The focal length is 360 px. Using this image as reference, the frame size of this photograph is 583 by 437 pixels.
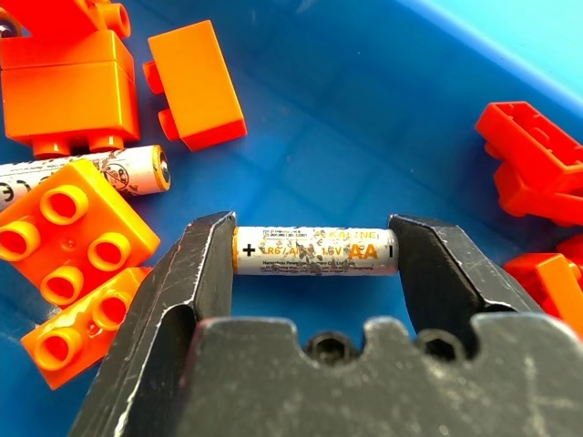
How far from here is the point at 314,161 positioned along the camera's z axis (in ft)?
0.39

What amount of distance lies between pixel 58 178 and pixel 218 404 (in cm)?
7.2

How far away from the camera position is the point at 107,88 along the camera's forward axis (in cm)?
10.0

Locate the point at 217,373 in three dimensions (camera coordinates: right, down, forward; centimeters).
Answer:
(-1.0, 2.3, 5.2)

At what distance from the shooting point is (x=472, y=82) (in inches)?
4.86

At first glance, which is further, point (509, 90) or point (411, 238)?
point (509, 90)

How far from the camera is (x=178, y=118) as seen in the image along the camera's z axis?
0.10m

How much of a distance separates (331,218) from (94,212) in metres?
0.07

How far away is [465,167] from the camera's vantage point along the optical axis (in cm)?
12.2

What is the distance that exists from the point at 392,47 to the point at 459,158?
0.04 metres

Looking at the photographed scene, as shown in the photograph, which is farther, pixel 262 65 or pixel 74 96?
pixel 262 65

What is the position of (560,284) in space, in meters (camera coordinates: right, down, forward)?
(0.079, 0.020, 0.104)

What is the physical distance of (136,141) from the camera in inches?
4.41

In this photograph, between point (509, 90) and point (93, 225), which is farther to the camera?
point (509, 90)

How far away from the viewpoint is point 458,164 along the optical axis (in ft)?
0.40

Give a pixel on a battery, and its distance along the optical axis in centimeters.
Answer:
(317,251), 10.4 centimeters

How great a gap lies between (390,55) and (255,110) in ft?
0.17

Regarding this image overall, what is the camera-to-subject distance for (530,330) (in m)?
0.06
